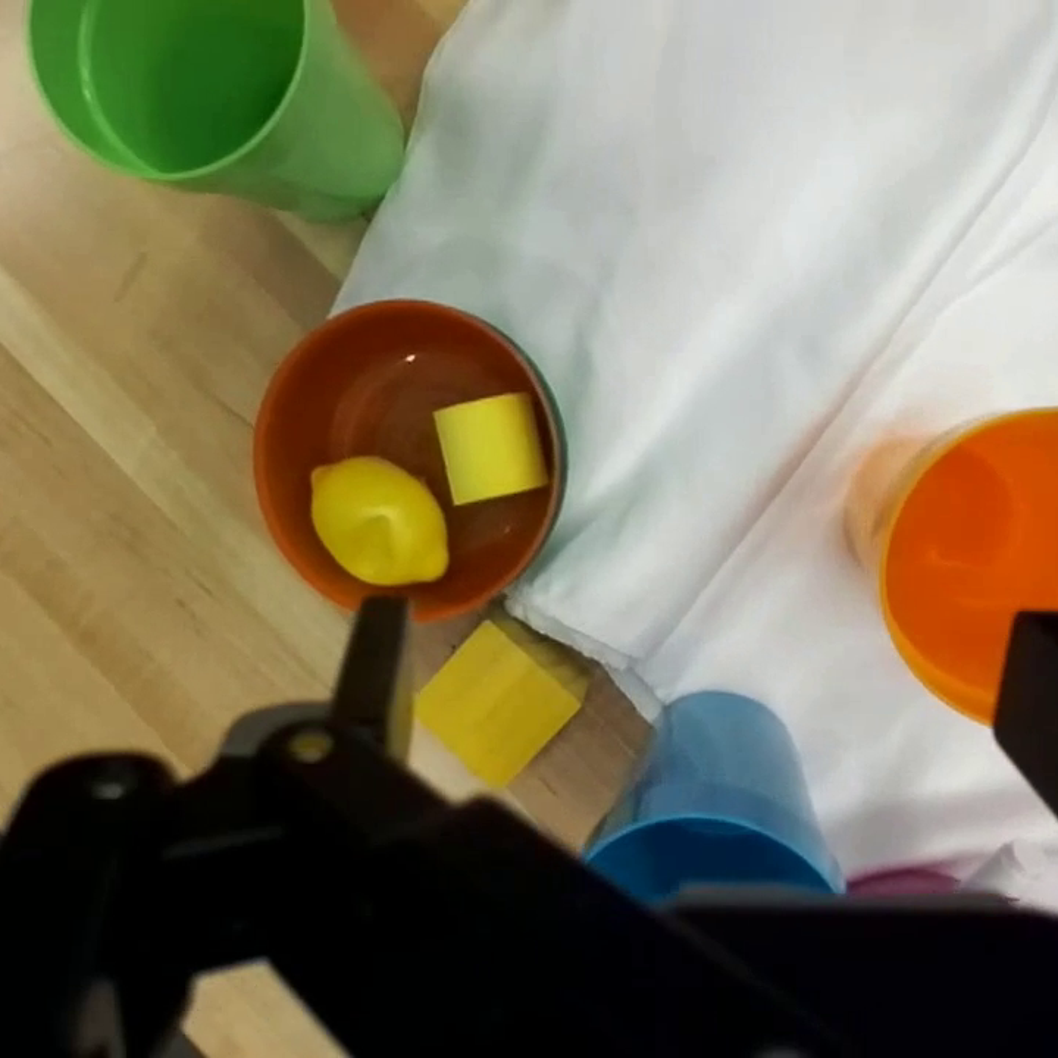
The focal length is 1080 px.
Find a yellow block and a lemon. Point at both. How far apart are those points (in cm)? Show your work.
Yellow block: at (498, 706), depth: about 41.7 cm
Lemon: at (378, 520), depth: about 40.3 cm
Gap across the image: about 8.5 cm
Depth gap = 41.7 - 40.3 = 1.4 cm
Total distance = sqrt(gap across the image^2 + depth gap^2) = sqrt(8.5^2 + 1.4^2) = 8.6 cm
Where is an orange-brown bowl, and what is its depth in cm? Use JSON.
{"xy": [369, 398], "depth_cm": 44.6}
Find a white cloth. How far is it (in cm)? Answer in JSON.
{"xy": [692, 278], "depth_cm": 42.5}
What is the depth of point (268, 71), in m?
0.405
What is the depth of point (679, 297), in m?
0.427
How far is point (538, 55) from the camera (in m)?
0.430
